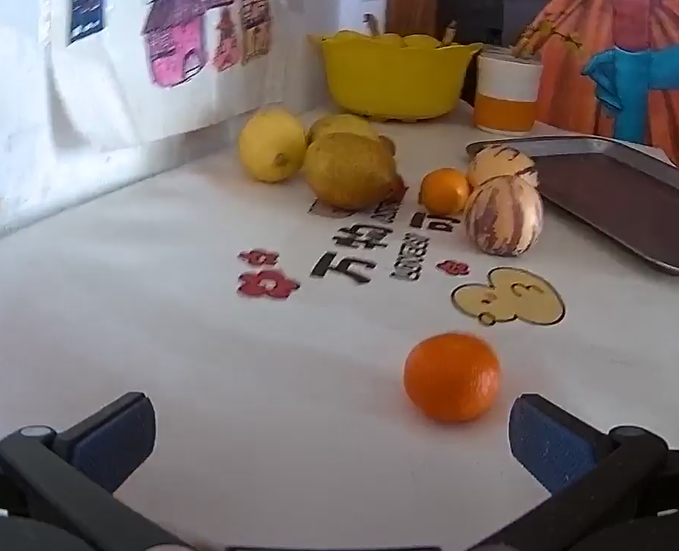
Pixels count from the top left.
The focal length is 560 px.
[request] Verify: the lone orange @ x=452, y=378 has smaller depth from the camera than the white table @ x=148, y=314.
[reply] yes
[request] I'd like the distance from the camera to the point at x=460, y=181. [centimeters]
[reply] 36.4cm
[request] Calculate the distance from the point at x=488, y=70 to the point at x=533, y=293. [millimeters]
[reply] 419mm
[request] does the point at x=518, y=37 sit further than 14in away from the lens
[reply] yes
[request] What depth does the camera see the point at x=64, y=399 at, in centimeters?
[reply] 16.6cm
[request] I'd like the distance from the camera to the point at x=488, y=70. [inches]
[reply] 24.0in
